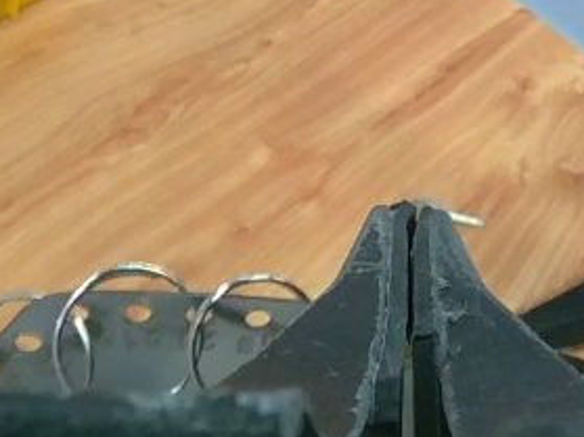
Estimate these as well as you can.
**Question:** i need the depth for pixel [1, 266]
**Answer:** 0.538 m

**Question:** How long would a straight line from pixel [80, 283] to pixel [576, 67] be?
**Answer:** 0.497 m

**Question:** Report the depth value at pixel [264, 84].
**Answer:** 0.681 m

**Question:** Which lies at a shorter distance from the camera: pixel [373, 337] or pixel [576, 67]?
**Answer:** pixel [373, 337]

**Question:** Depth-wise, which is further back, pixel [296, 53] or pixel [80, 283]?
**Answer:** pixel [296, 53]

**Question:** Say the depth of pixel [478, 59].
**Answer:** 0.773 m

**Question:** Using depth, how far is pixel [478, 59] from pixel [373, 337]?
**Answer:** 0.711 m

